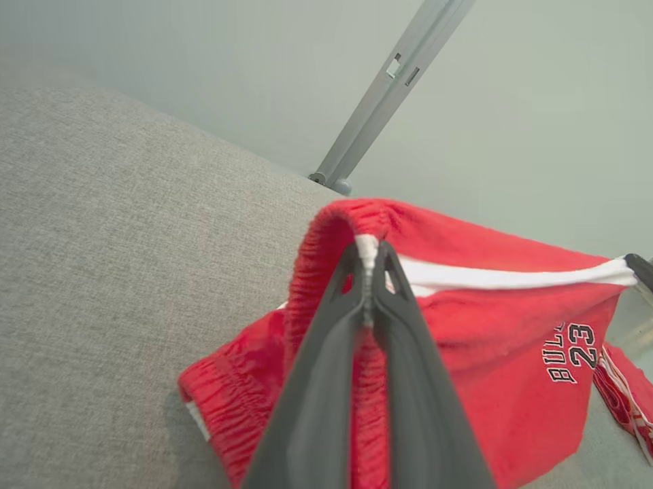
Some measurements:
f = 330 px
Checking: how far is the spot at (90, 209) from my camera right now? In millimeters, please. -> 194 mm
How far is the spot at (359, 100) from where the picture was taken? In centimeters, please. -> 59.0 cm
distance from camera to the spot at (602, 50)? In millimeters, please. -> 544 mm
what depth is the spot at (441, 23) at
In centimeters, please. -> 51.5 cm
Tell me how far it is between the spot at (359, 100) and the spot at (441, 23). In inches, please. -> 7.2 in
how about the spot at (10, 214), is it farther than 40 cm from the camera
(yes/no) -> no
